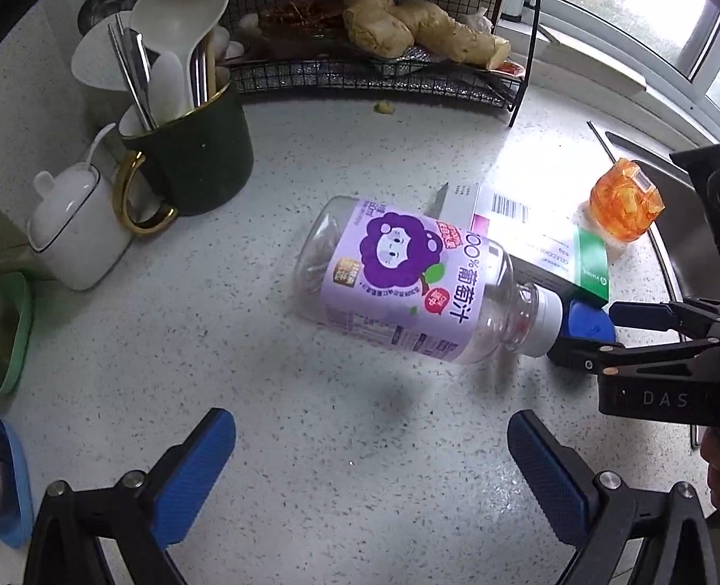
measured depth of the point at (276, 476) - 0.146 m.
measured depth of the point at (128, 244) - 0.208 m.
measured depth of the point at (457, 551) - 0.127 m.
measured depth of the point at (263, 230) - 0.214 m.
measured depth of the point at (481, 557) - 0.124 m.
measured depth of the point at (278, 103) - 0.285 m.
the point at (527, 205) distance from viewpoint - 0.199 m.
